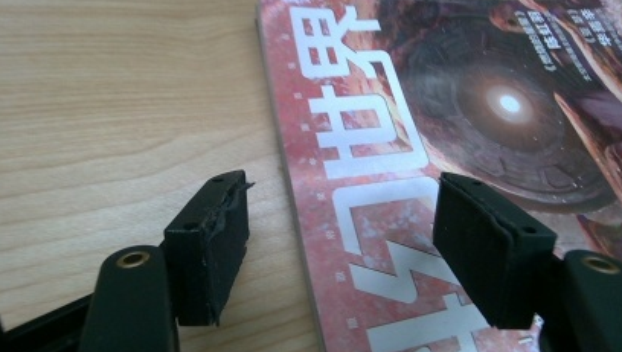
1. what's the real distance the surface at (221, 177) to the surface at (528, 311)
A. 11 cm B. 5 cm C. 8 cm D. 3 cm
C
2. Find the depth of the surface at (258, 64).
A. 8 cm B. 26 cm C. 47 cm D. 14 cm
D
3. From this vantage point, how far off is the surface at (221, 177)?
A. 5 cm B. 9 cm C. 2 cm D. 3 cm
B
4. Quick sanity check: the surface at (40, 279) more than 4 cm out from the camera?
A. Yes B. No
A
